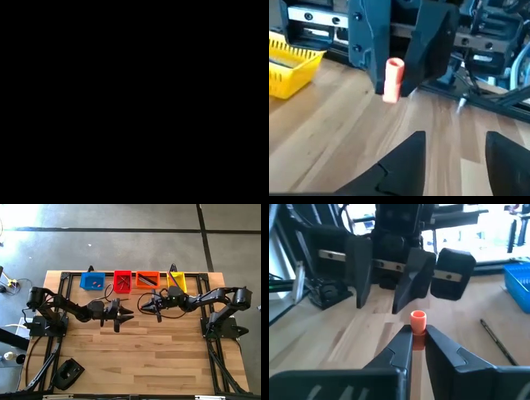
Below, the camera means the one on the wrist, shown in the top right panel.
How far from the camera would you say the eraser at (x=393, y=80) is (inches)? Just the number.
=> 6
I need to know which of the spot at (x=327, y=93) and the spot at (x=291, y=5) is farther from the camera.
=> spot at (x=327, y=93)
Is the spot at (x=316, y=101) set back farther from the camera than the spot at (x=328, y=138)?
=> yes
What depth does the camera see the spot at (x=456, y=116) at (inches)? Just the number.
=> 20
